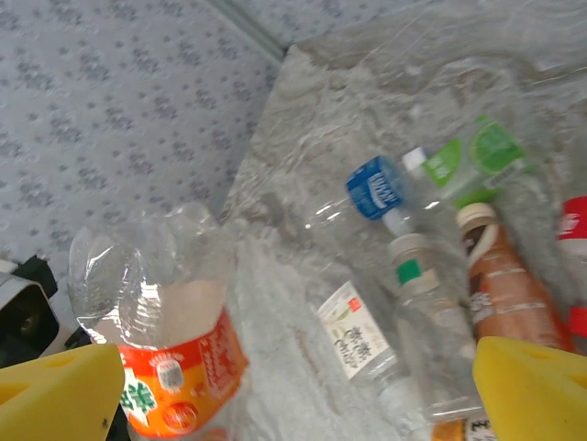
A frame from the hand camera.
Q: Work out how far the spot at pixel (165, 261) is from the camera's viewpoint. (in inches) Format: JSON
A: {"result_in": 5.7}
Q: Work out how far the spot at pixel (127, 396) is from the camera's viewpoint. (in inches) Format: JSON
A: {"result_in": 5.7}
Q: The spot at pixel (95, 367) is less than 1.3 inches from camera, true? Format: JSON
A: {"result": false}
Q: Judge whether the spot at pixel (423, 74) lies more than 30 inches away from the camera. Format: JSON
A: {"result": false}
Q: Which sits closer to the camera, the spot at pixel (320, 185) or the spot at pixel (45, 377), in this frame? Format: JSON
A: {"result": "spot at pixel (45, 377)"}
Q: For this image, determine the depth of the spot at pixel (54, 161). (in inches) Format: JSON
A: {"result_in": 23.0}
Q: The spot at pixel (320, 185) from the spot at pixel (45, 377), distance (inches)? Format: JSON
A: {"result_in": 18.9}
